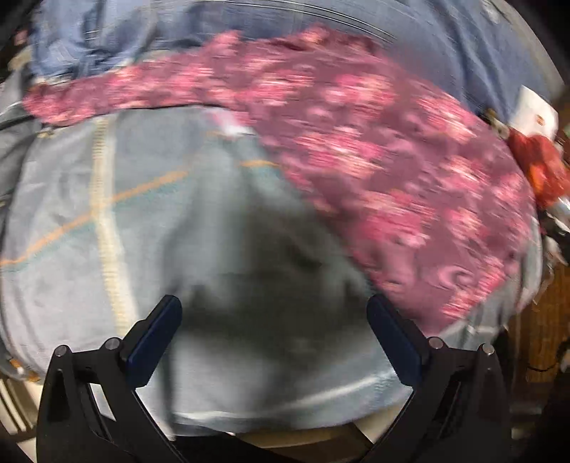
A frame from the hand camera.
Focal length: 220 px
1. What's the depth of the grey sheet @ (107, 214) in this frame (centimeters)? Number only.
12.8
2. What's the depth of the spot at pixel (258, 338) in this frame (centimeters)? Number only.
11.5
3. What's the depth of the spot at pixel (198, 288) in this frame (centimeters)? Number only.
12.0
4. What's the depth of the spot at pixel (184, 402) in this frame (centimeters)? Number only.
10.2
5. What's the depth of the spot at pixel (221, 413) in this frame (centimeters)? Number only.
10.4
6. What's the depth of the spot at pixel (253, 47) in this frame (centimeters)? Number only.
22.4
